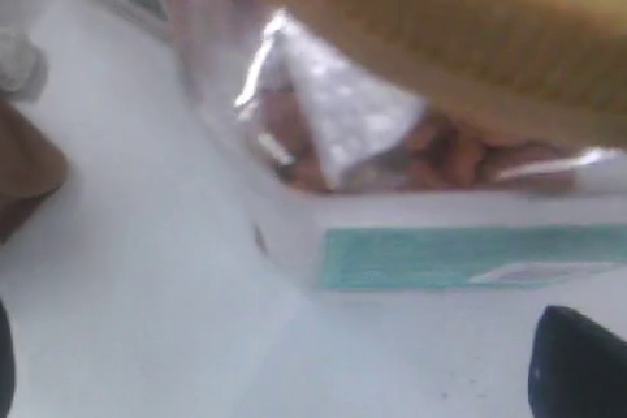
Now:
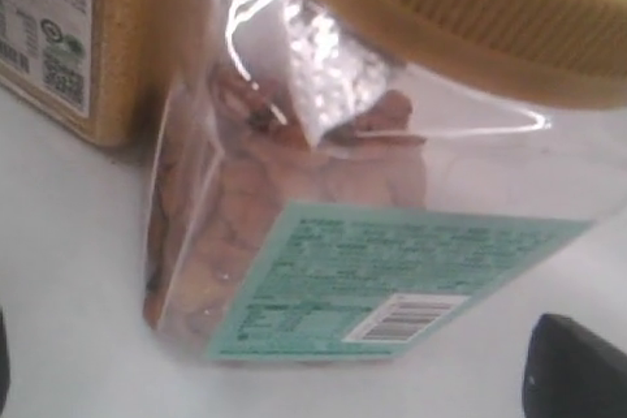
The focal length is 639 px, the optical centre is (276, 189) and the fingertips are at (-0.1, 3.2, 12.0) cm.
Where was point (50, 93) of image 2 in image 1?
[134, 8]
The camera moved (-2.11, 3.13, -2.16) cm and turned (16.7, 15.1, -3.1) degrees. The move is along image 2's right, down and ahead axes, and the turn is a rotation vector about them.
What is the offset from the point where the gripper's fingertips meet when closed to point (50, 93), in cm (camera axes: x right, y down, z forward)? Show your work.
In image 1: (134, 8)
Lens distortion: small
With the camera's turn undone = (134, 8) rotated by (-16.7, -15.1, 3.1) degrees = (-43, 179)
Shift in x = -43 - 50 = -93 px
Pixels from centre = -43 - 276 = -319 px
Depth = (focal length * move right - pixels from centre * move ahead) / shift = (639 * (-2.11) - (-319) * (-2.16)) / (-93) = (-1348.29 - 689.04) / (-93) = -2037.33 / (-93) = 21.9 cm
Right of the camera = (x - centre x) * depth / focal length = (50 - 276) * 21.9 / 639 = -7.7 cm
Down from the camera = (y - centre y) * depth / focal length = (93 - 189) * 21.9 / 639 = -3.3 cm
From the fingertips = (right, down, depth) - fingertips = (-7.7, -3.3, 21.9) - (-0.1, 3.2, 12.0) = (-7.6, -6.5, 9.9) cm
Between the fingers? no
